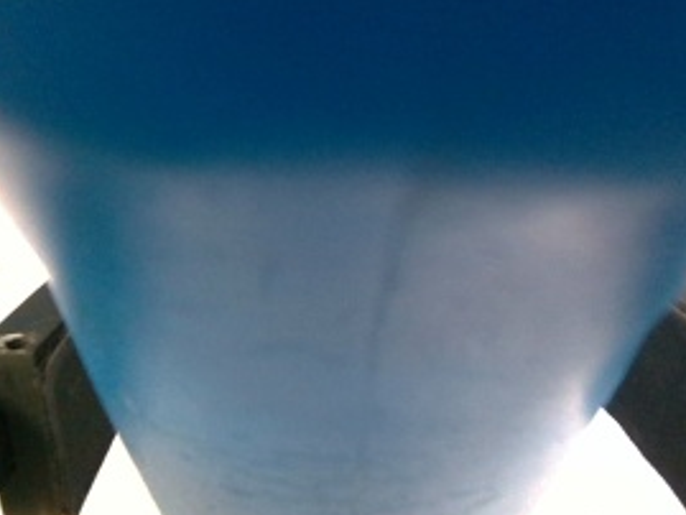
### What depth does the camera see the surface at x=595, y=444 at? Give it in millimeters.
164 millimeters

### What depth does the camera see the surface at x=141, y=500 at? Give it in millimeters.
148 millimeters

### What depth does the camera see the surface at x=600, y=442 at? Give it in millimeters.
165 millimeters

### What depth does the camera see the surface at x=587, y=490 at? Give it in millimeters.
156 millimeters

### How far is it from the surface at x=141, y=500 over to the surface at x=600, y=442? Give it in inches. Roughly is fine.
5 inches

